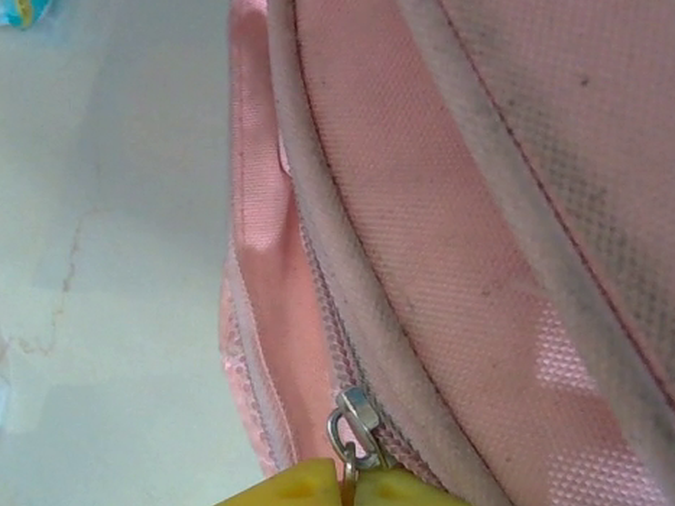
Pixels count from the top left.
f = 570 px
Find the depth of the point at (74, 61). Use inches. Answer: 13.9 in
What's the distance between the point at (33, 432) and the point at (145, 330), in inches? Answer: 4.8 in
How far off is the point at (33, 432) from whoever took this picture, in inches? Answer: 13.2 in
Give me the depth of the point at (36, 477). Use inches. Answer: 13.0 in
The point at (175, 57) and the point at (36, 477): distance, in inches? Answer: 10.1 in
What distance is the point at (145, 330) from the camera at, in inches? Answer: 11.3 in
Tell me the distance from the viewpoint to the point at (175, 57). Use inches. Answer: 11.7 in
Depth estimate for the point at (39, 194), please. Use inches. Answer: 14.2 in
